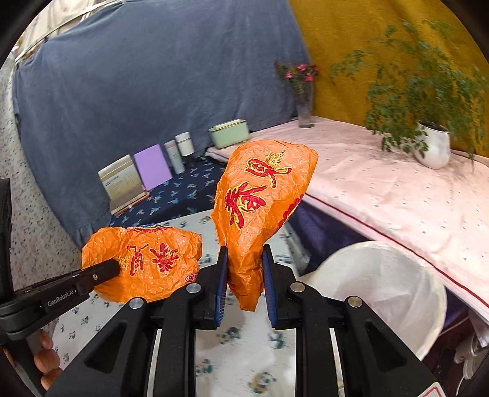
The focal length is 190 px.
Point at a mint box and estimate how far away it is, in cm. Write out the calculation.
Pixel: (231, 132)
Endpoints: (211, 139), (248, 128)
Size in the image = sqrt((248 - 211)^2 + (139 - 128)^2) = 39 px
Physical size ≈ 19.4 cm
Depth = focal length * physical size / size in the image = 190 * 19.4 / 39 = 94.5 cm
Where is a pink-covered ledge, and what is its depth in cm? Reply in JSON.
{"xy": [382, 189], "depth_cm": 37.8}
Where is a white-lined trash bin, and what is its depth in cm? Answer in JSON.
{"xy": [376, 290], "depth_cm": 31.6}
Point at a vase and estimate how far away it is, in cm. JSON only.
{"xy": [303, 100], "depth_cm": 93.6}
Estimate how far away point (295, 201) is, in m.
0.13
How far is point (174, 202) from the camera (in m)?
0.73
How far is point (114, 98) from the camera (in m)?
0.67
